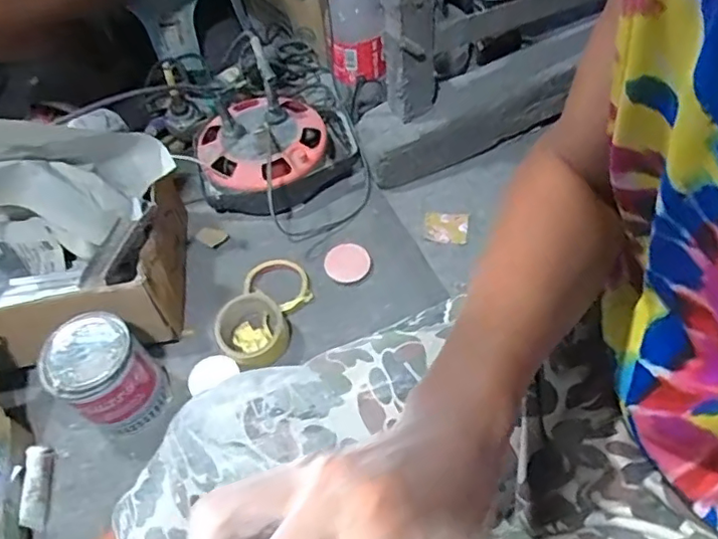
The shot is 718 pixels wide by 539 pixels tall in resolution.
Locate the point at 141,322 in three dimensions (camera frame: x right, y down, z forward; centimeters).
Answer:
(-28.5, 6.9, 76.5)

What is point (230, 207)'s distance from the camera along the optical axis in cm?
90.8

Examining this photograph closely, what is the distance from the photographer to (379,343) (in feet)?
1.57

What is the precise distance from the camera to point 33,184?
0.73 metres

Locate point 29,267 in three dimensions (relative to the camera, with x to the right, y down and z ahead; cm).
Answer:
(-46.6, -0.2, 82.9)

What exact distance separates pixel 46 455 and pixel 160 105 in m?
0.62

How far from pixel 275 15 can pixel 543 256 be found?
3.216ft

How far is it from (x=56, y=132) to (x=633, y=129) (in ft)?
2.12

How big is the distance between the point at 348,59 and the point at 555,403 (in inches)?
25.84

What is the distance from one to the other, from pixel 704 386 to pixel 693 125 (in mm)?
139

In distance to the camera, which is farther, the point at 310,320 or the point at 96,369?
the point at 310,320

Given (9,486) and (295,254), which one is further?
(295,254)

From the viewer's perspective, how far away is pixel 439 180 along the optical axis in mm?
964

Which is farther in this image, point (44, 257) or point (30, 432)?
point (44, 257)

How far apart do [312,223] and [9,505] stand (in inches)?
20.63

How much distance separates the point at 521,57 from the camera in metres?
0.92

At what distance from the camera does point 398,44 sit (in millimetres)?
789

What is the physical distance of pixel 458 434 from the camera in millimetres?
265

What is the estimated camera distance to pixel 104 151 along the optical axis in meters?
0.78

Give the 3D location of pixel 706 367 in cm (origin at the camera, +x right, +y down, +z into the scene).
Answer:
(18.6, 5.2, 31.3)

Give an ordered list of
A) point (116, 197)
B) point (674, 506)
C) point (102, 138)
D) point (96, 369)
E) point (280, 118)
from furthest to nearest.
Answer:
point (280, 118) > point (116, 197) > point (102, 138) > point (96, 369) > point (674, 506)

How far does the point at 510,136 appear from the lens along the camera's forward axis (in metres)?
0.98

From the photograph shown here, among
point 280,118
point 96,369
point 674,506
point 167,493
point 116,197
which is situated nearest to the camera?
point 674,506
